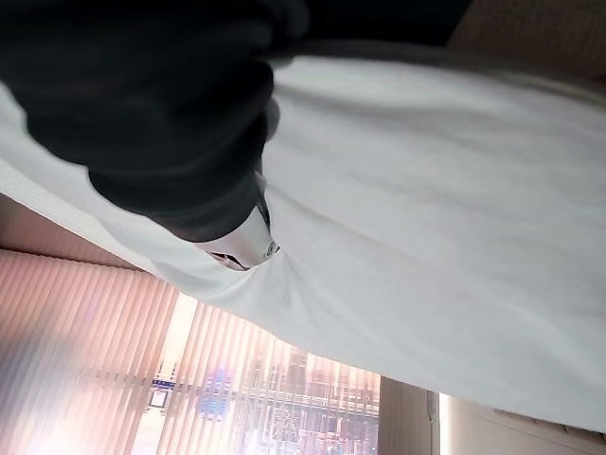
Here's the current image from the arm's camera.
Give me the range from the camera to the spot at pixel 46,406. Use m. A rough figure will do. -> 1.5 meters.
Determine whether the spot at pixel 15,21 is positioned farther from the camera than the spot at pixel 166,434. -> No.
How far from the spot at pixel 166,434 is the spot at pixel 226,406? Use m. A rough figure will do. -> 0.3 meters.
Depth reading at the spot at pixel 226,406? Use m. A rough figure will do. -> 1.7 meters.
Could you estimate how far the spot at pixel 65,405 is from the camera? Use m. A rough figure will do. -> 1.5 meters.
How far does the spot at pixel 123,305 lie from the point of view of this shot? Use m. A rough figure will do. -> 1.8 meters.
